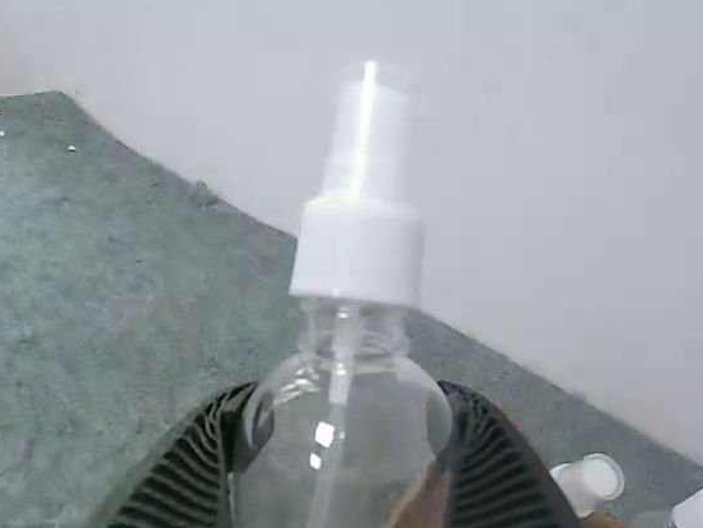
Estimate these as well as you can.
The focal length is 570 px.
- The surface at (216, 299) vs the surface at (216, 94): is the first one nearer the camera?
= Yes.
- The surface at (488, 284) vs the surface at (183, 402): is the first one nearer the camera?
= No.
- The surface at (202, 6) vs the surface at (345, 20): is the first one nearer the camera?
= No.
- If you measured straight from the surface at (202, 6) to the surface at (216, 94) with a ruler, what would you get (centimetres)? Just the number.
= 7.5
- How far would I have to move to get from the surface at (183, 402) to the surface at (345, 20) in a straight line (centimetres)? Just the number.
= 31.0
